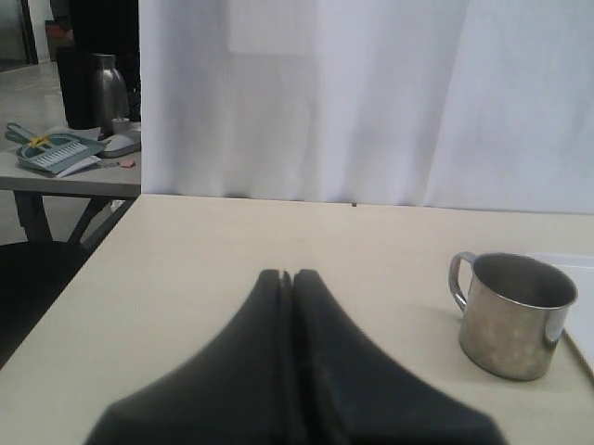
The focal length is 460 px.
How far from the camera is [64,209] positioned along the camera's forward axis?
1035 millimetres

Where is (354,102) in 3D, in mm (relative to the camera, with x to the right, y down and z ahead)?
(81, -138, 635)

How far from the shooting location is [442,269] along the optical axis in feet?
1.799

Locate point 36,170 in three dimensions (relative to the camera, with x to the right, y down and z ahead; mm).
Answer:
(-461, -56, 822)

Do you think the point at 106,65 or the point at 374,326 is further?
the point at 106,65

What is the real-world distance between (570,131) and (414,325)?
15.50 inches

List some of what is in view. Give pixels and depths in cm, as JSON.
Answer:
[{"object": "side table", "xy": [70, 184], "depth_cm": 79.3}]

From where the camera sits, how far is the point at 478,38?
592mm

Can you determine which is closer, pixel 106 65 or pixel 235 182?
pixel 235 182

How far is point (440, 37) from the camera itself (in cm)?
59.3

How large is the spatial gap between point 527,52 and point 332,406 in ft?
2.144

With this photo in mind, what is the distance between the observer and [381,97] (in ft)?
2.068

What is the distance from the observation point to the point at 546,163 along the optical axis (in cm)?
66.6

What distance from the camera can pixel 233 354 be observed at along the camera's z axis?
74mm

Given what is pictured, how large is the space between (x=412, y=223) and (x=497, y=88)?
0.701 ft

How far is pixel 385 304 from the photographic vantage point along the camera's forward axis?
18.94 inches

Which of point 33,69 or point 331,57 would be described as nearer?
point 331,57

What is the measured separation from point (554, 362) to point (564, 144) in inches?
14.14
